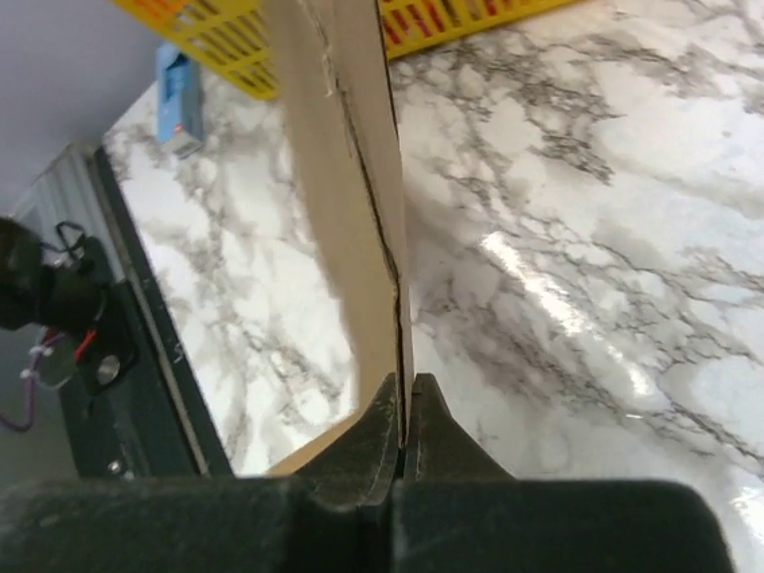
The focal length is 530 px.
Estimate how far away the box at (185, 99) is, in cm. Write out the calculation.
Actual span: about 4.7 cm
Endpoints: (158, 100), (201, 99)
Span in pixels = sqrt((201 - 158)^2 + (100 - 99)^2) = 43 px
Depth = focal length * actual span / span in pixels = 530 * 4.7 / 43 = 57.9 cm
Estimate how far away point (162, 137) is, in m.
0.579
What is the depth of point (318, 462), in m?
0.087
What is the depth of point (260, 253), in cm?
50.5
